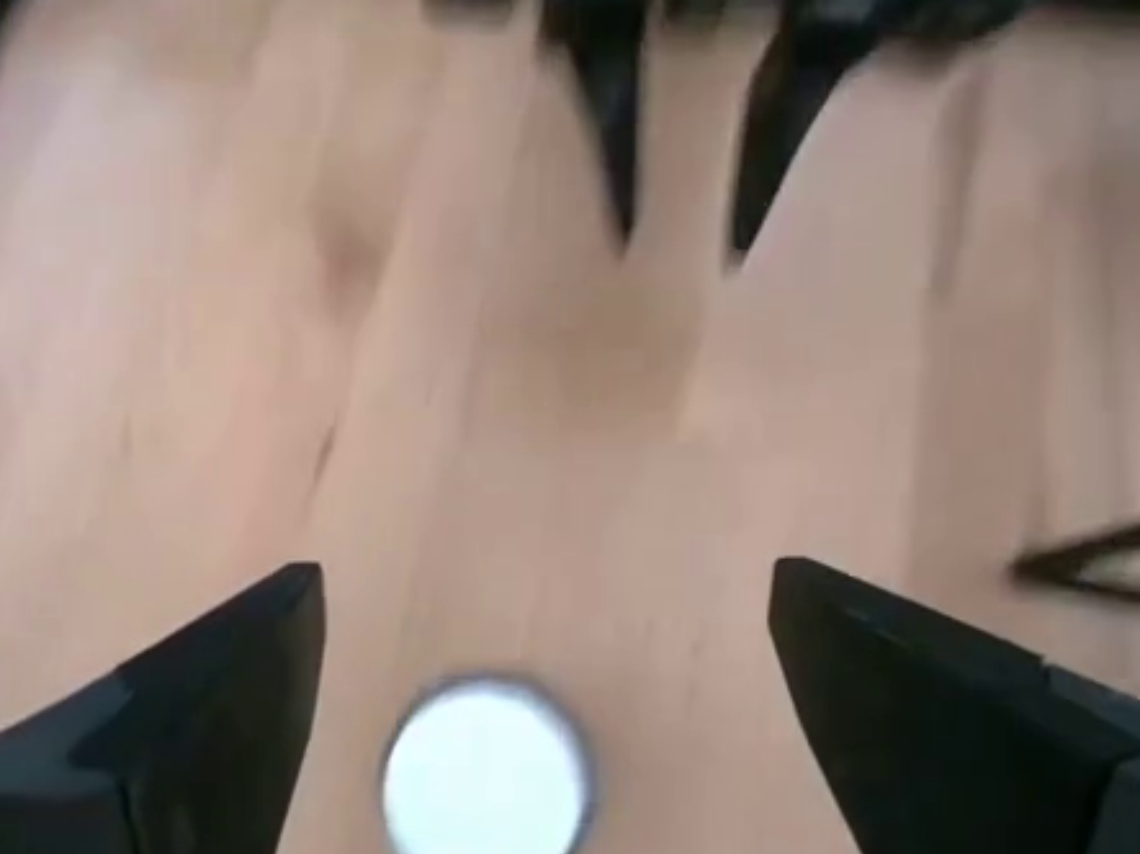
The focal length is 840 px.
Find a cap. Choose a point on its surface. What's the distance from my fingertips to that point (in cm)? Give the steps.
Where the fingertips would meet: pixel (558, 609), depth ≈ 10.9 cm
Cap: pixel (485, 788), depth ≈ 20.3 cm
Ahead = object depth − fingertip depth = 20.3 − 10.9 = 9.4 cm
Right of the fingertips ≈ -0.9 cm
Down from the fingertips ≈ 6.0 cm
Straight-line distance = √(ahead² + right² + down²) = √(9.4² + (-0.9)² + 6.0²) = 11.2 cm
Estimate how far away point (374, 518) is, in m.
0.337
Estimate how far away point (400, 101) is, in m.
0.399
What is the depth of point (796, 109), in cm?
25.5
